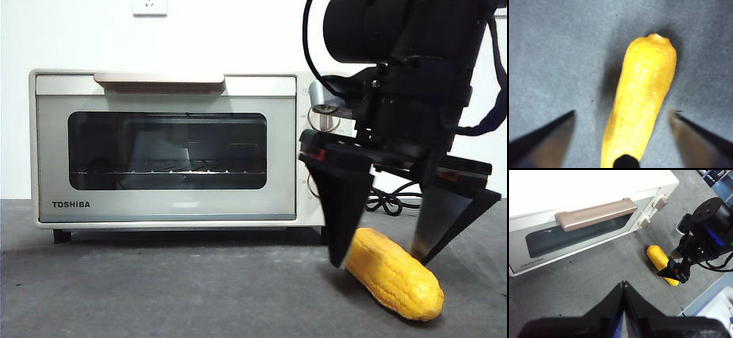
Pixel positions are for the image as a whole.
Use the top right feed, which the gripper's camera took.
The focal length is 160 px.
Q1. side-to-side offset of the corn at 639,101 from fingertips
I need it in centimetres. A rough figure will do.
A1. Right 1 centimetre.

Q2. Estimate the distance from the camera to the corn at 639,101. I need it in centimetres. A rough figure will do.
A2. Roughly 12 centimetres.

